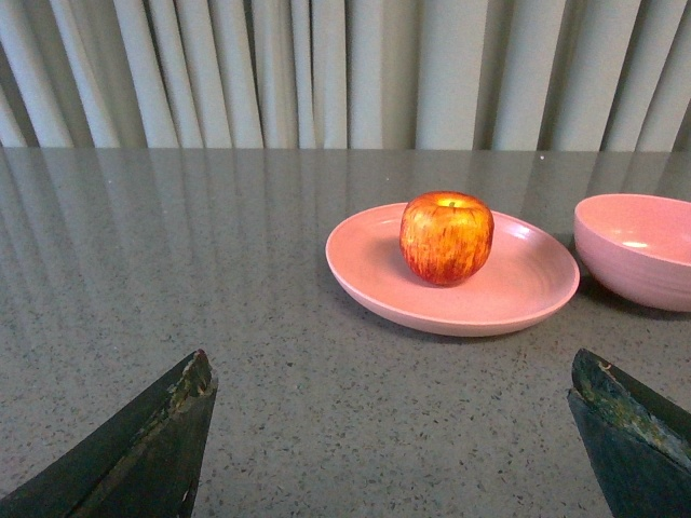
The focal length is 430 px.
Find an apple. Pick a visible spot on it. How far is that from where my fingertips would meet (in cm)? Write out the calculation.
Where the fingertips would meet: at (382, 355), depth: about 10.2 cm
Apple: at (447, 226), depth: about 30.2 cm
Ahead = object depth - fingertip depth = 30.2 - 10.2 = 20.0 cm
Right of the fingertips: about 6.3 cm
Down from the fingertips: about -4.9 cm
Distance = sqrt(ahead^2 + right^2 + down^2) = sqrt(20.0^2 + 6.3^2 + (-4.9)^2) = 21.5 cm
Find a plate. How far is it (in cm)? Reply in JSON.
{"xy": [529, 277], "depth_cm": 34.8}
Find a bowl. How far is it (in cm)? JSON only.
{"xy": [632, 237], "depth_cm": 37.6}
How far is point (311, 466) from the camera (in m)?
0.209
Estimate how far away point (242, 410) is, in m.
0.238
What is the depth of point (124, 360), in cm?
27.1
